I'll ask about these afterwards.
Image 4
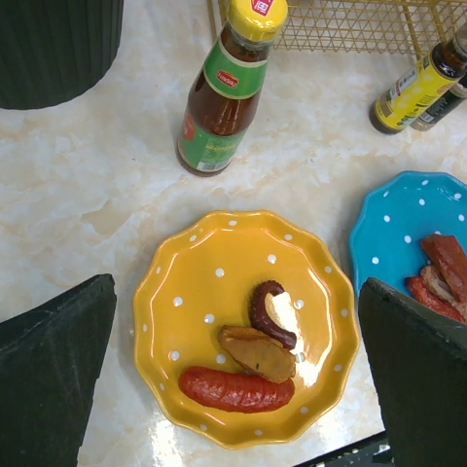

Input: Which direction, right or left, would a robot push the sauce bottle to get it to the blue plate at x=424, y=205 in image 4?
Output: Right.
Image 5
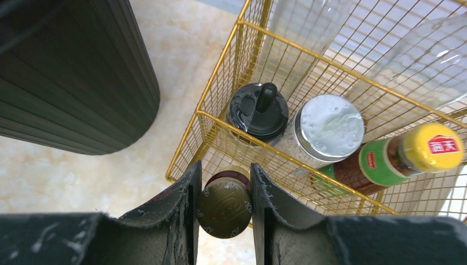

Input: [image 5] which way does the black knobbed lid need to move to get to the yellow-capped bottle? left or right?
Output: Right.
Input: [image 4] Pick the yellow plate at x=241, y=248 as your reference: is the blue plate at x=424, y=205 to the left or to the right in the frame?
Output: Right.
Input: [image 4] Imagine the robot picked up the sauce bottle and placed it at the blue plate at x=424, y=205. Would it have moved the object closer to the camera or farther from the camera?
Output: Farther.
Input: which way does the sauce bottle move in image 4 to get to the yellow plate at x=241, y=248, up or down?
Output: Down.
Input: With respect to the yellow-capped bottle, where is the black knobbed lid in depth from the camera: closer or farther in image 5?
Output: Farther.
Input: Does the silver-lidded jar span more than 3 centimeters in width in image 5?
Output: Yes.
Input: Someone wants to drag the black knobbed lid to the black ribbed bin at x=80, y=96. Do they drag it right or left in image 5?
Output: Left.
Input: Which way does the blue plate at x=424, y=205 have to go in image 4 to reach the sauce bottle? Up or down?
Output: Up.
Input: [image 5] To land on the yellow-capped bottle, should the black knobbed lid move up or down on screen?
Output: Down.
